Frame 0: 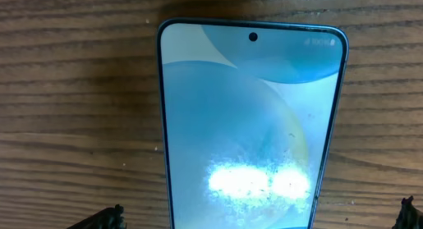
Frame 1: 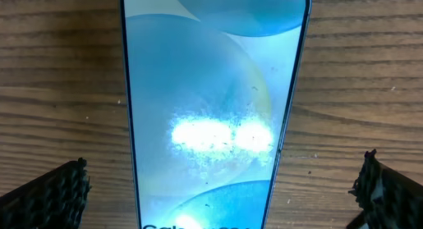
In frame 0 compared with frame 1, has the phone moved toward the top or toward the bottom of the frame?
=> toward the bottom
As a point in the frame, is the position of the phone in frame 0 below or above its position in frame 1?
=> below
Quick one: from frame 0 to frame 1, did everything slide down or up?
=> up
